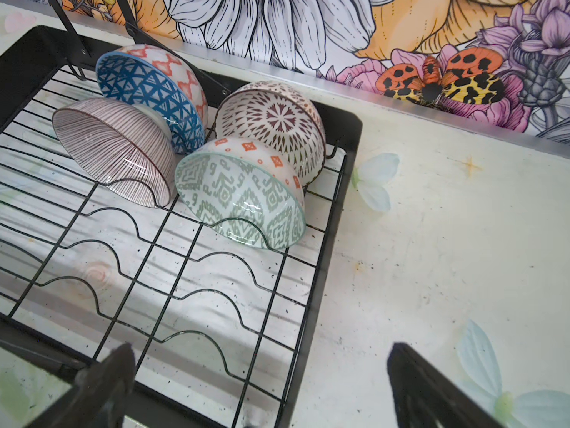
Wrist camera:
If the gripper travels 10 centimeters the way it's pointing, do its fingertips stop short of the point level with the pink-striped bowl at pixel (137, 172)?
Yes.
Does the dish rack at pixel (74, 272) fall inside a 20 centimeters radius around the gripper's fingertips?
No.
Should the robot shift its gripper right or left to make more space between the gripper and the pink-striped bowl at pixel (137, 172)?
Right.
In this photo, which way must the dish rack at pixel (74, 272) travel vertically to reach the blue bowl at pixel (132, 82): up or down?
Up.
